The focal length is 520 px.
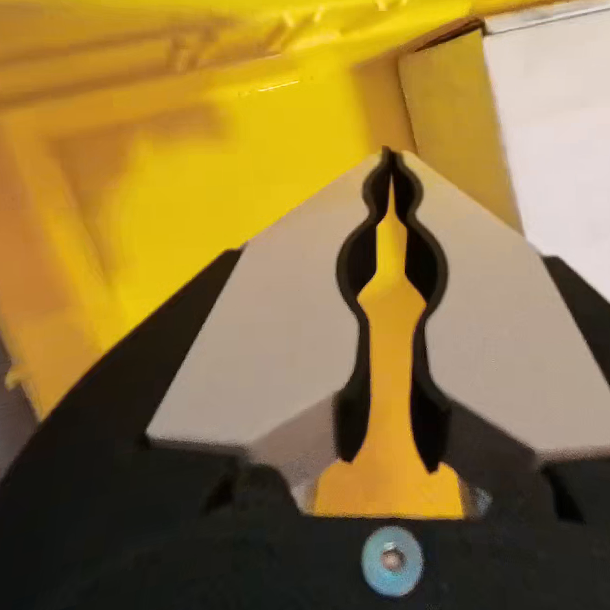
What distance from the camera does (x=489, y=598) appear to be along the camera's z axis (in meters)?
0.052

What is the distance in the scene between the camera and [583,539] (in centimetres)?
5.3

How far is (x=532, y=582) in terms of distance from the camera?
5.2cm

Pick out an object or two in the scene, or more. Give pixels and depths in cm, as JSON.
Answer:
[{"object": "white mailer box", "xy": [607, 170], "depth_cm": 16.8}, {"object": "yellow bin", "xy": [189, 117], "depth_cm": 17.5}]

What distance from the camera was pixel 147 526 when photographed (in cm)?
6.6

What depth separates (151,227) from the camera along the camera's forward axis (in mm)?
182

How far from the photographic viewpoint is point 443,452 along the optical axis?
0.079 metres

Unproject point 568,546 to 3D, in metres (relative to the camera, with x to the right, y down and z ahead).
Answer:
(0.026, 0.023, 0.053)

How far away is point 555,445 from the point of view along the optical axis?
0.211 ft

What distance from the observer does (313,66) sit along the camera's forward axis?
0.174 m
